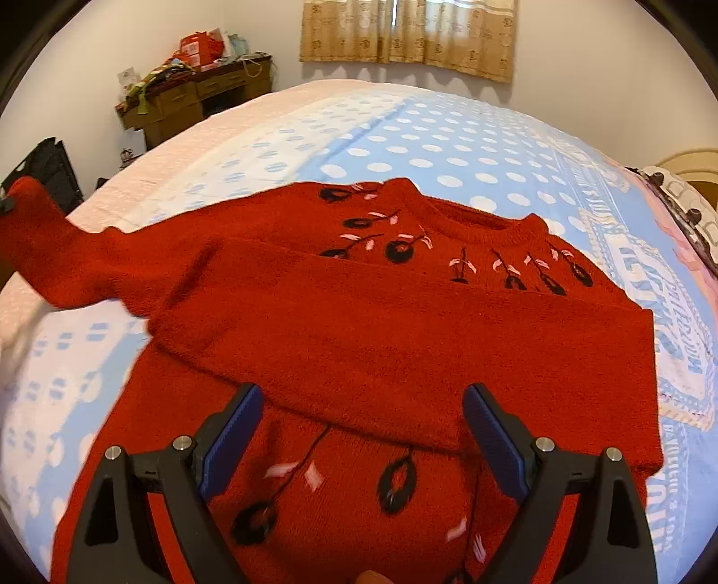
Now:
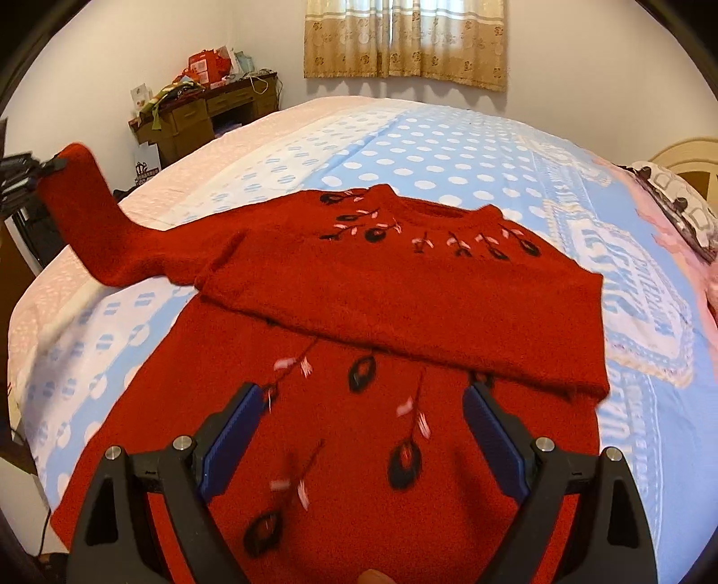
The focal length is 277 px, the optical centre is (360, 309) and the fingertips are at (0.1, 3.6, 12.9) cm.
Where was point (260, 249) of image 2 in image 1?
[239, 270]
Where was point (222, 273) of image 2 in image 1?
[186, 306]
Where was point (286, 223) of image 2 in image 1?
[276, 229]
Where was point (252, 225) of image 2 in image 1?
[232, 229]
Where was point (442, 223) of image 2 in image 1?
[481, 236]
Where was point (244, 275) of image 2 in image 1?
[217, 312]
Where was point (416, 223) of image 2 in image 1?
[449, 234]
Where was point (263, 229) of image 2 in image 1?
[243, 238]
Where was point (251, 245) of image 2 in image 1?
[227, 263]
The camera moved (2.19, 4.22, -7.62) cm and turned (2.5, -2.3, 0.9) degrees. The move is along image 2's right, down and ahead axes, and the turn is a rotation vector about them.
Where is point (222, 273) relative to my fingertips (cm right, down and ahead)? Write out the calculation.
Match in image 1: (186, 306)
Lens distortion: too large to triangulate
Depth ≈ 24.2 cm
Right of the camera ≈ -13.4 cm
Down from the camera ≈ -3.5 cm
Offset = (right, down, depth) - fingertips = (-13.4, -3.5, 24.2) - (0.1, 3.6, 12.9) = (-13.5, -7.1, 11.3) cm
Would the fingertips close on that exact spot? no
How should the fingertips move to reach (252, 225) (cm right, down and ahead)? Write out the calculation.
Match in image 1: (232, 229)
Lens distortion: too large to triangulate
Depth ≈ 29.6 cm
Right of the camera ≈ -12.6 cm
Down from the camera ≈ -9.9 cm
Offset = (right, down, depth) - fingertips = (-12.6, -9.9, 29.6) - (0.1, 3.6, 12.9) = (-12.7, -13.5, 16.7) cm
Would the fingertips close on that exact spot? no
